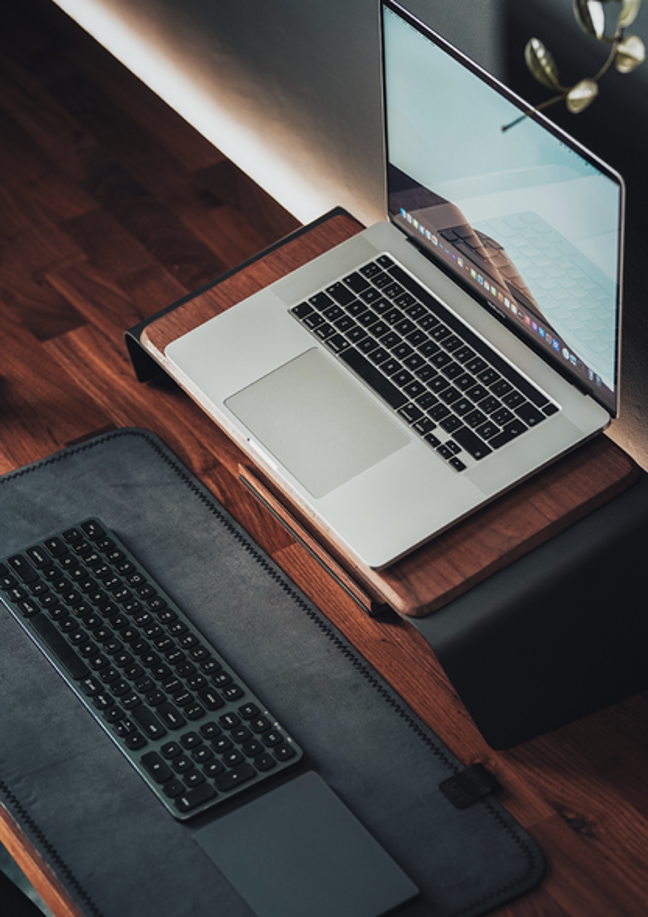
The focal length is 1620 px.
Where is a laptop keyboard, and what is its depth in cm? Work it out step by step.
Location: (422, 361)
Opposite edges: (329, 287), (516, 436)
Apparent size = sqrt((516 - 329)^2 + (436 - 287)^2) = 239 px
Physical size ≈ 21.9 cm
Depth = focal length * physical size / apparent size = 1620 * 21.9 / 239 = 148.4 cm
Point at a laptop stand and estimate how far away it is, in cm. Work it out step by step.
Location: (449, 550)
Opposite edges: (206, 288), (612, 699)
Apparent size = sqrt((612 - 206)^2 + (699 - 288)^2) = 578 px
Physical size ≈ 50.4 cm
Depth = focal length * physical size / apparent size = 1620 * 50.4 / 578 = 141.3 cm
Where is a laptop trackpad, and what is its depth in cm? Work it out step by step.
Location: (316, 422)
Opposite edges: (245, 388), (387, 455)
Apparent size = sqrt((387 - 245)^2 + (455 - 388)^2) = 157 px
Physical size ≈ 14.2 cm
Depth = focal length * physical size / apparent size = 1620 * 14.2 / 157 = 146.5 cm
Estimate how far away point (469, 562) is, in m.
1.381
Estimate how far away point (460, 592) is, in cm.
137.8
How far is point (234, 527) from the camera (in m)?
1.562
